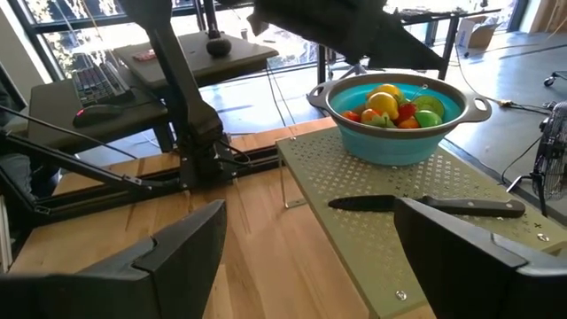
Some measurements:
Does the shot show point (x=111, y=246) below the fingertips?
Yes.

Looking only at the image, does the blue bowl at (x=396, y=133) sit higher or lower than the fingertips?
Higher.

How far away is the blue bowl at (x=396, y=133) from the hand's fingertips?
About 10.2 in.

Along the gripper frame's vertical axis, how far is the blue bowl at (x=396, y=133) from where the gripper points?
1.3 in down.

